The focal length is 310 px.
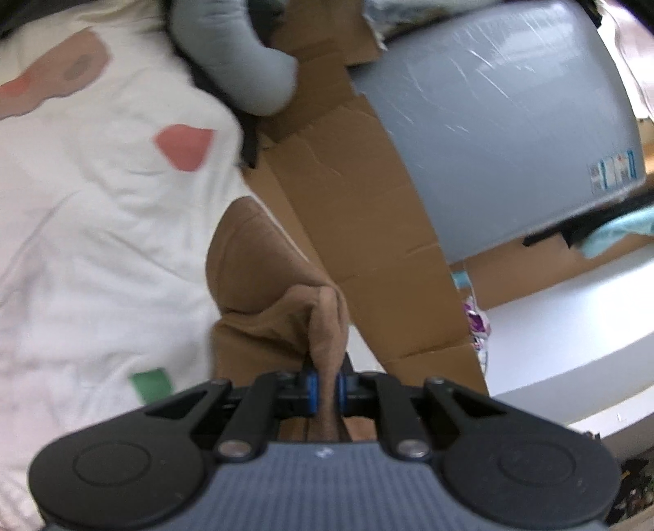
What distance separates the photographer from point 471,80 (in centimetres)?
39.5

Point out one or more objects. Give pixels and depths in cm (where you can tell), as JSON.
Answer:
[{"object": "soft brown fleece garment", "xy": [262, 282]}, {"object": "flattened brown cardboard", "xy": [368, 213], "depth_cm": 53.7}, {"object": "grey plastic-wrapped slab", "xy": [499, 135], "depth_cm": 42.8}]

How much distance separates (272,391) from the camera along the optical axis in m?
0.09

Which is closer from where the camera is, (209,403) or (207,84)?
(209,403)

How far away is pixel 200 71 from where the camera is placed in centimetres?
27.2

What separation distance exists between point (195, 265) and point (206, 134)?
5.90 inches

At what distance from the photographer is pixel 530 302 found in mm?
786

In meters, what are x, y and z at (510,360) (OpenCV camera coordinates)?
(0.495, 0.196, 0.669)

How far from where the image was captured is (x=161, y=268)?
251 mm

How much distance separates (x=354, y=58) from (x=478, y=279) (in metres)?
0.69

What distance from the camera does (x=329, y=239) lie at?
0.58 m

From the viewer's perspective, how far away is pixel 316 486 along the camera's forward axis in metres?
0.05

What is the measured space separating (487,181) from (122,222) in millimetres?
568

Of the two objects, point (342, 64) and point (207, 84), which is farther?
point (342, 64)

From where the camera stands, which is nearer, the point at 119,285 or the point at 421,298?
the point at 119,285

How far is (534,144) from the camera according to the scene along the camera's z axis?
41.2cm

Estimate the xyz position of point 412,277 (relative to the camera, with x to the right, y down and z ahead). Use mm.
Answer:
(169, -17, 558)

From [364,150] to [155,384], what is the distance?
18.69 inches
